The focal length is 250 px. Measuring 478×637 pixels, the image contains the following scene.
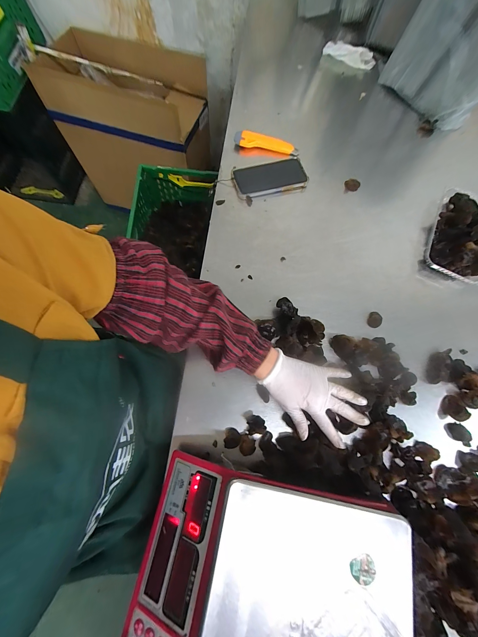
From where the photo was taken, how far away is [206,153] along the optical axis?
105.2 cm

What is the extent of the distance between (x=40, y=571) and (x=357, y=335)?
50.0cm

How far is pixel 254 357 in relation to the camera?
34.4cm

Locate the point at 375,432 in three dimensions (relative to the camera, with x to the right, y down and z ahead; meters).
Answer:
(0.227, 0.191, 0.409)

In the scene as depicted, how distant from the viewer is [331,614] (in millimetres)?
257

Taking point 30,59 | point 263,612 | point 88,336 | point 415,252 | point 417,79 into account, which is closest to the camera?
point 88,336

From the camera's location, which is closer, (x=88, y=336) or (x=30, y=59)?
(x=88, y=336)

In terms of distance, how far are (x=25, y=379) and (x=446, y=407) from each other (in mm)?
598

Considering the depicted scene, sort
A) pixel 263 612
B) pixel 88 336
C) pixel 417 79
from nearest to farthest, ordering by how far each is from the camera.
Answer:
pixel 88 336 < pixel 263 612 < pixel 417 79

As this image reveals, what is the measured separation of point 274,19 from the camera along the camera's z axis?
809mm

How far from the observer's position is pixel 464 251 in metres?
0.497

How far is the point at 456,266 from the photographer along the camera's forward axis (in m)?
0.507

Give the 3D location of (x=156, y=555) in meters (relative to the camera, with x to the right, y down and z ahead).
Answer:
(-0.105, 0.301, 0.312)

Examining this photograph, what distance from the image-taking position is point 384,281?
0.504 m

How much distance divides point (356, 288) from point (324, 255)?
95 millimetres

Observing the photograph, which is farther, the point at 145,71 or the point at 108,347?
the point at 145,71

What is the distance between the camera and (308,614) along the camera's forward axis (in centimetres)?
25.8

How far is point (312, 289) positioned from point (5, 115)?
5.335 ft

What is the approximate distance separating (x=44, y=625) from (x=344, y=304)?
4.833 ft

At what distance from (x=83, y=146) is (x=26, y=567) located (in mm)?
1608

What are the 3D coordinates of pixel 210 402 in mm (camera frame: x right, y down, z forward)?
(-49, 143, 415)

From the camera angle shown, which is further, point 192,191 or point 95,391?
point 192,191

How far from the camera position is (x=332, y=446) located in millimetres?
375
